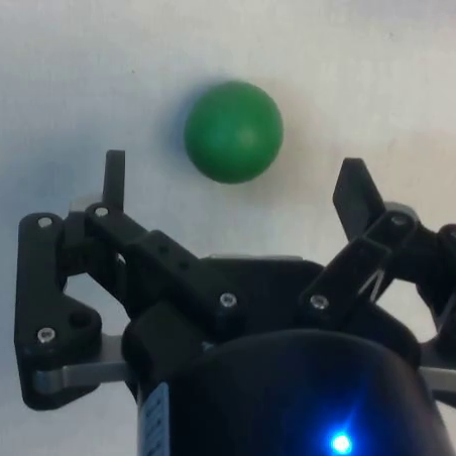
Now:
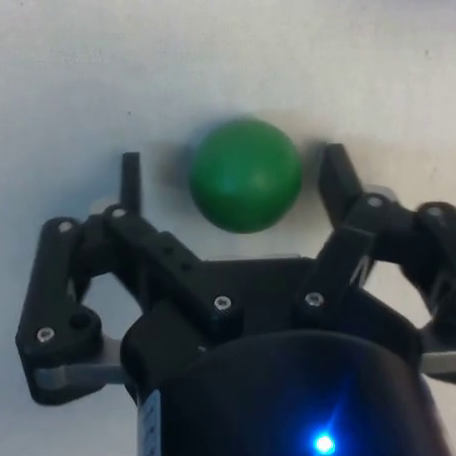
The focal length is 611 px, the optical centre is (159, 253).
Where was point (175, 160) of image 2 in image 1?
[167, 122]
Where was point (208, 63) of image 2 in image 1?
[205, 31]
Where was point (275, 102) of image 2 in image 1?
[262, 73]
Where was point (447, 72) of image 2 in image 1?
[411, 55]
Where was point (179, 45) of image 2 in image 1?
[180, 13]
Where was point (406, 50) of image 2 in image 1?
[377, 33]
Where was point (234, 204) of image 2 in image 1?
[223, 158]
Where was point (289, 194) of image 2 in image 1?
[271, 153]
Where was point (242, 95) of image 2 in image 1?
[233, 64]
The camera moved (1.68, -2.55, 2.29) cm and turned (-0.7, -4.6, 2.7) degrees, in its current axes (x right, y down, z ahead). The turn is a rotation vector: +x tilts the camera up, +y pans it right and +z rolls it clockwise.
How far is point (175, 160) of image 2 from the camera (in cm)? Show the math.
In image 1: (167, 122)
Lens distortion: small
Without the rotation = (167, 122) rotated by (0.7, 4.6, -2.7) degrees = (210, 112)
Parallax in y = 112 - 160 = -48 px
Pixels from centre = 112 - 253 = -141 px
Depth = (focal length × move down - pixels from centre × move ahead) / parallax = (611 × (-2.55) - (-141) × 2.29) / (-48) = (-1558.05 - (-322.89)) / (-48) = -1235.16 / (-48) = 25.7 cm
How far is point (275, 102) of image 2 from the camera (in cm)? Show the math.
In image 1: (262, 73)
Lens distortion: small
Without the rotation = (262, 73) rotated by (0.7, 4.6, -2.7) degrees = (305, 56)
Parallax in y = 56 - 102 = -46 px
Pixels from centre = 56 - 253 = -197 px
Depth = (focal length × move down - pixels from centre × move ahead) / parallax = (611 × (-2.55) - (-197) × 2.29) / (-46) = (-1558.05 - (-451.13)) / (-46) = -1106.92 / (-46) = 24.1 cm
